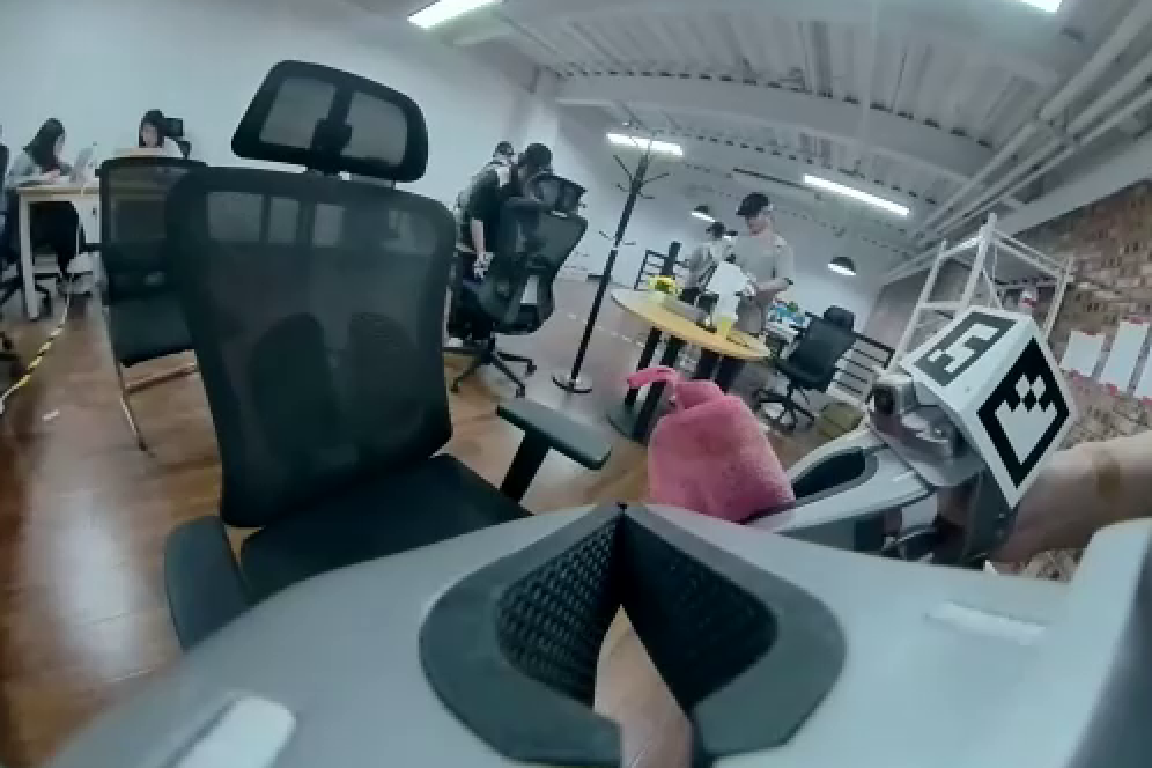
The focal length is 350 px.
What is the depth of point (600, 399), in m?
2.12
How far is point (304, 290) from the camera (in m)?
0.39
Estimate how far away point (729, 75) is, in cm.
282.1
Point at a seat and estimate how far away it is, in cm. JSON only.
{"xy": [371, 510], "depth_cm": 48.2}
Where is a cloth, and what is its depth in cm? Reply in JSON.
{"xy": [715, 449], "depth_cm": 17.6}
